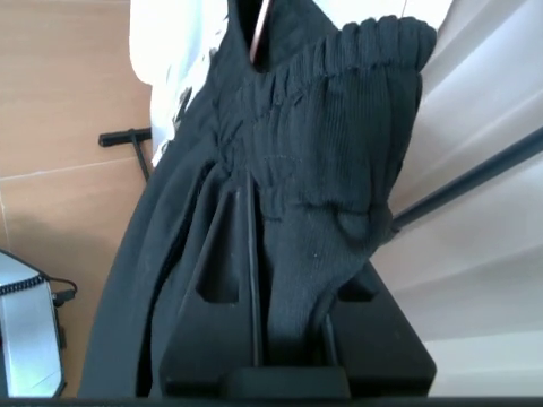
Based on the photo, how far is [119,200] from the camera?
4.037ft

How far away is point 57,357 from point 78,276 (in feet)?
1.178

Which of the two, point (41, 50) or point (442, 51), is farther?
point (41, 50)

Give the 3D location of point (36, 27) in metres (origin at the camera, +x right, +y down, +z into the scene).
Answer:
(-0.912, -0.684, 1.338)

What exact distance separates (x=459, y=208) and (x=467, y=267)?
153 mm

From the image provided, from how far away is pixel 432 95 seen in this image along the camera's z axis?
709 mm

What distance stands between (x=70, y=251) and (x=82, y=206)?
156 mm

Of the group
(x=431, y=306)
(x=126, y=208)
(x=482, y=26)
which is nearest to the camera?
(x=482, y=26)

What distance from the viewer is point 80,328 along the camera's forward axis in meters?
1.027

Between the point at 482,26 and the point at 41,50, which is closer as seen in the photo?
the point at 482,26

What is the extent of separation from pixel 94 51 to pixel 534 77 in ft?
4.786

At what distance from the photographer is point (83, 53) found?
139.3 cm

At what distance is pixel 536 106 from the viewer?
23.81 inches

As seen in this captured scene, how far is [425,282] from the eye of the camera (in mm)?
900

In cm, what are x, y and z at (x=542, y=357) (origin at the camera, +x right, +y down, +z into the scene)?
(48.7, 27.9, 69.1)

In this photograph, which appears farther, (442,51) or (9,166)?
(9,166)

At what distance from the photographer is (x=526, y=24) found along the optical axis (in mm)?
567

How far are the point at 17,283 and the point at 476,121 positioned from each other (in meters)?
0.993

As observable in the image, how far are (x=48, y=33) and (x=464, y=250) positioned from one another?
5.214 feet

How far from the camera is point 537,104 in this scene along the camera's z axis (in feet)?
1.984

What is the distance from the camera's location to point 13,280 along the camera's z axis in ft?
2.484

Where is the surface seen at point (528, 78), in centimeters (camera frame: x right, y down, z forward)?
(40.4, -19.7, 60.1)

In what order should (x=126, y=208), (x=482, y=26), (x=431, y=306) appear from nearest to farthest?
(x=482, y=26)
(x=431, y=306)
(x=126, y=208)
